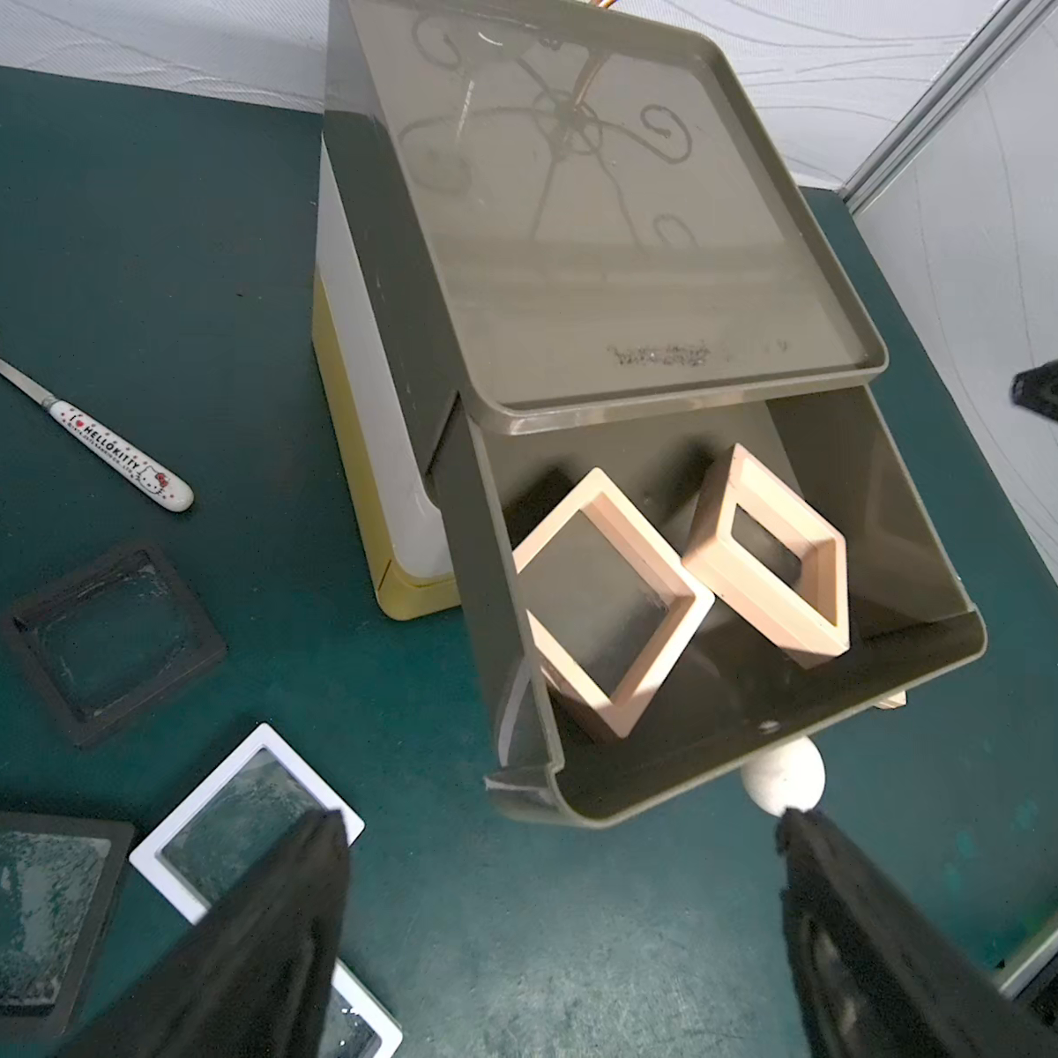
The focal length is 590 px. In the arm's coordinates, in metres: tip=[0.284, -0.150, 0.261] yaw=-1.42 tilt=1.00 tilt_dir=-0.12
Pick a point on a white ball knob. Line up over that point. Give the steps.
White ball knob: at (782, 777)
Where the gripper would land: (377, 842)
Offset right in the image: about 0.108 m
Offset up in the image: about 0.018 m
Image right, in the arm's axes = (cos(yaw), sin(yaw)) = (cos(-1.42), sin(-1.42)) = (0.150, -0.989)
Image up, in the arm's axes = (-sin(yaw), cos(yaw)) = (0.989, 0.150)
Move = offset right * image right + offset up * image up = 0.108 * (0.150, -0.989) + 0.018 * (0.989, 0.150) = (0.034, -0.104) m
Goal = tip + move = (0.284, -0.150) + (0.034, -0.104) = (0.318, -0.254) m
Distance to move = sqrt(0.034^2 + (-0.104)^2) = 0.109 m
Already lined up (within 0.02 m)? 0.109 >= 0.02, so no
